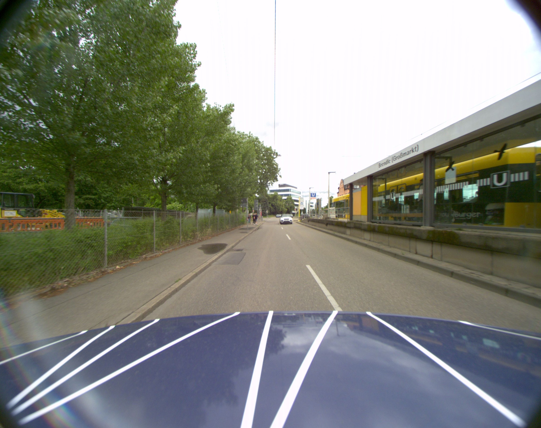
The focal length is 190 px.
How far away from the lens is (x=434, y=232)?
5604 millimetres

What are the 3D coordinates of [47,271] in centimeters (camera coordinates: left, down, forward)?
(473, 116, 400)

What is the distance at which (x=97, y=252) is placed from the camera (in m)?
5.42

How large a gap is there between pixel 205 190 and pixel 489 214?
12898 mm

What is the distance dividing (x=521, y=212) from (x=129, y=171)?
39.5 feet

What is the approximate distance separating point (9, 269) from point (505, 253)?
30.0ft

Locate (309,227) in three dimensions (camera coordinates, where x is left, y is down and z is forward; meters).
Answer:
(-4.32, 1.34, 21.90)

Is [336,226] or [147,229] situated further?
[336,226]

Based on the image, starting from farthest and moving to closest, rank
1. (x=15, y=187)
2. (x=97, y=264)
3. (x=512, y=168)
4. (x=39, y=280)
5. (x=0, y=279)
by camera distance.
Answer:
1. (x=15, y=187)
2. (x=512, y=168)
3. (x=97, y=264)
4. (x=39, y=280)
5. (x=0, y=279)

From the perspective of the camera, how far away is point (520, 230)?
578 centimetres

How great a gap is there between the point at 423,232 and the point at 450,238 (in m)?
1.03

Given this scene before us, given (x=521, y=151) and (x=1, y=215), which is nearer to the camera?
(x=521, y=151)

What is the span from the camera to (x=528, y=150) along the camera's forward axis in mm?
5106

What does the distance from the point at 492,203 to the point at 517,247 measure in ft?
12.8

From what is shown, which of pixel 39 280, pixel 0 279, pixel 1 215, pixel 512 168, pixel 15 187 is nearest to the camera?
pixel 0 279

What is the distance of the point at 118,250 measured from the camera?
5.68 metres

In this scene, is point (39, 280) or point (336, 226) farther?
point (336, 226)

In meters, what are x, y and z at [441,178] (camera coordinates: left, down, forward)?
(-7.29, -1.62, 8.17)

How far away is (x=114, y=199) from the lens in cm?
3463

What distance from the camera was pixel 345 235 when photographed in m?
12.3

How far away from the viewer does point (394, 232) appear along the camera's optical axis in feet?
23.2

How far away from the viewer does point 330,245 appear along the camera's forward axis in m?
10.0

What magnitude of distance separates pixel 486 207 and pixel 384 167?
3375 mm
